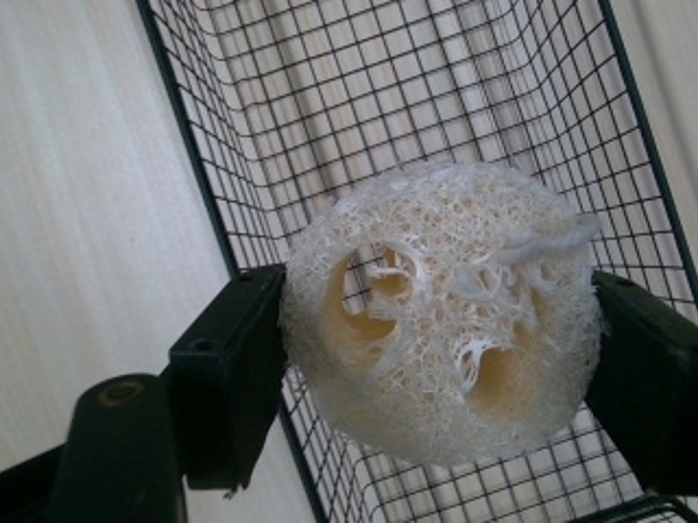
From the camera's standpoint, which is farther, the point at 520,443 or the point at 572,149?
the point at 572,149

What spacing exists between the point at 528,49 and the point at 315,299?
20.5cm

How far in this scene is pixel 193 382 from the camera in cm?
6.8

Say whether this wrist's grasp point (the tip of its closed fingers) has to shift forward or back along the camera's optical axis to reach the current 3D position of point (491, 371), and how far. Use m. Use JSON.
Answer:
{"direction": "back", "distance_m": 0.030}

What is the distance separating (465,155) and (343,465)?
168 millimetres

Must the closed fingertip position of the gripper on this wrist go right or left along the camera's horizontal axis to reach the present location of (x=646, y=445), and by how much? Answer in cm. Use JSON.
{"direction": "right", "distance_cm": 2.9}

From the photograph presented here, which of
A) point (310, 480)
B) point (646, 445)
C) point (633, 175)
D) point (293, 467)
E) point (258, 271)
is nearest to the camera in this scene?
point (646, 445)

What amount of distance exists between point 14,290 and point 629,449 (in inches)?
10.97

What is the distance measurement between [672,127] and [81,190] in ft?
0.97

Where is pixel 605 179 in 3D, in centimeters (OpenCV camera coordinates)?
(12.6, -4.0, 22.4)

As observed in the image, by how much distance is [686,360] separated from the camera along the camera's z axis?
0.201 ft

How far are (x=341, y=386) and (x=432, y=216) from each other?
3.4 cm

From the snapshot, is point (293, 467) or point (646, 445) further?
point (293, 467)

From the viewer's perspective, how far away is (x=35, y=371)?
0.25 metres

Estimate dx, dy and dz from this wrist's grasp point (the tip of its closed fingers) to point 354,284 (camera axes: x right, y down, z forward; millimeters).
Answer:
(-13, 5, 124)

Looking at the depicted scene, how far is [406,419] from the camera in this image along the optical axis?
8.1 cm

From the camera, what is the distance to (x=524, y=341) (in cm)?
7.8

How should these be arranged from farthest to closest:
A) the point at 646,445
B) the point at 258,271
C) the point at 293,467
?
1. the point at 293,467
2. the point at 258,271
3. the point at 646,445

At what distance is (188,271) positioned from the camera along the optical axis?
24.4 centimetres

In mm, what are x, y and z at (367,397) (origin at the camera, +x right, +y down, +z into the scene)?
(3, 24, 82)

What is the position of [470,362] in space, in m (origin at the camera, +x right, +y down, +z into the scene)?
(0.020, 0.017, 0.079)

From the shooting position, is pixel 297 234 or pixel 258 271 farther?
pixel 297 234

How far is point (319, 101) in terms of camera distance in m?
0.24

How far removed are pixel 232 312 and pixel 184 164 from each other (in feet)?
0.61

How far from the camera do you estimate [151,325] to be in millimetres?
246

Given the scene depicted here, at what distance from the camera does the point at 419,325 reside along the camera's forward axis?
0.253 ft

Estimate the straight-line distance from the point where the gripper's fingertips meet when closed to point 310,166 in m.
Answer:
0.14
